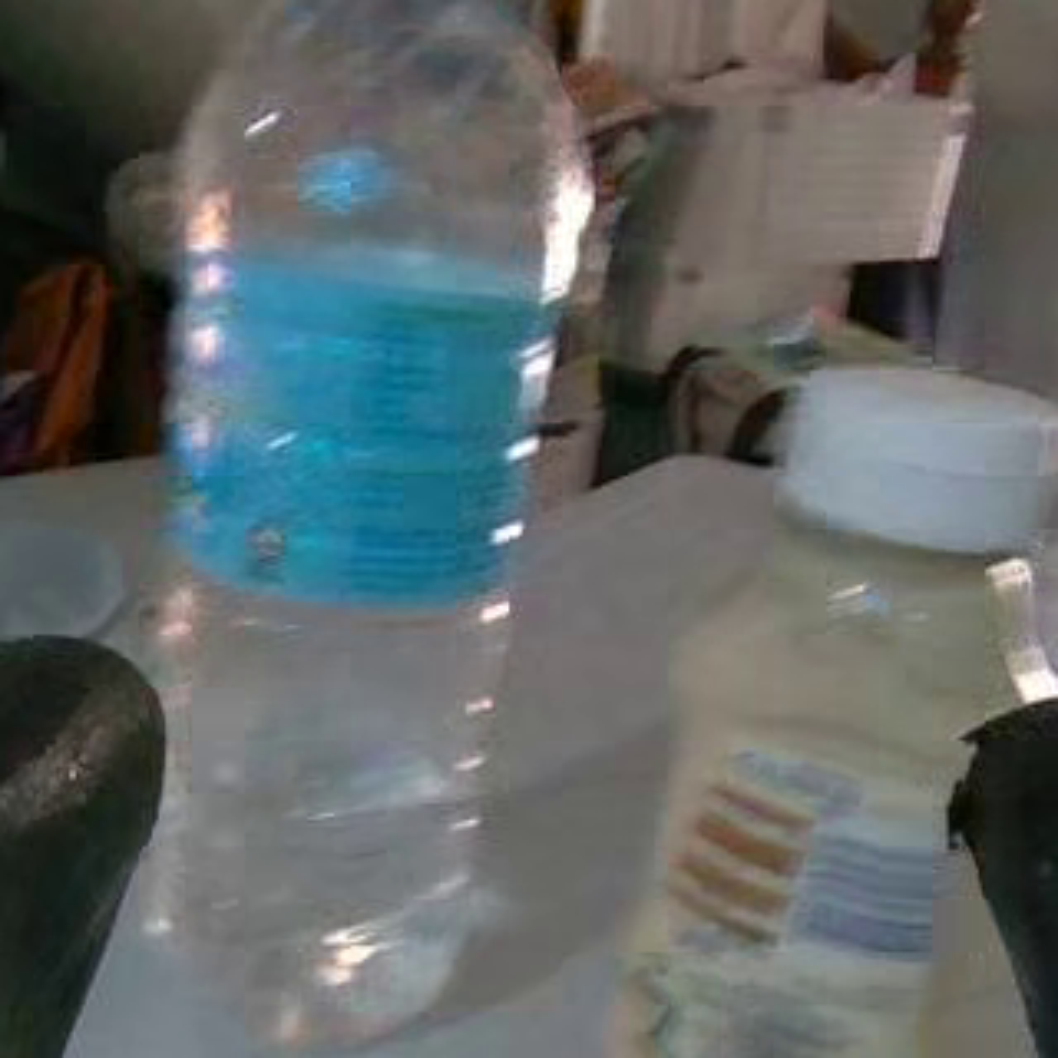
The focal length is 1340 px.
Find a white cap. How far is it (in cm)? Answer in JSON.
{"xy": [930, 457], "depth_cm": 18.4}
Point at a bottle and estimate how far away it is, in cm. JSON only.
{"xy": [385, 176], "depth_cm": 19.6}
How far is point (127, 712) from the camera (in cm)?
9.6
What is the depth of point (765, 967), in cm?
21.0
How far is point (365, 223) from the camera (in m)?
0.20
